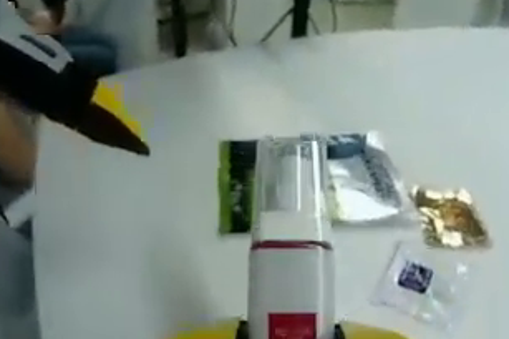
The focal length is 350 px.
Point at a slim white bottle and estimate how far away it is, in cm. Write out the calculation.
Location: (289, 266)
Edges: (247, 307), (334, 307)
Apparent span = 334 - 247 = 87 px
Actual span ≈ 2.8 cm
Distance = focal length · actual span / apparent span = 350 · 2.8 / 87 = 11.3 cm
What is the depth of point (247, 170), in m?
0.310
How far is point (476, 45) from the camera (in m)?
0.672
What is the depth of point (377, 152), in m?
0.342
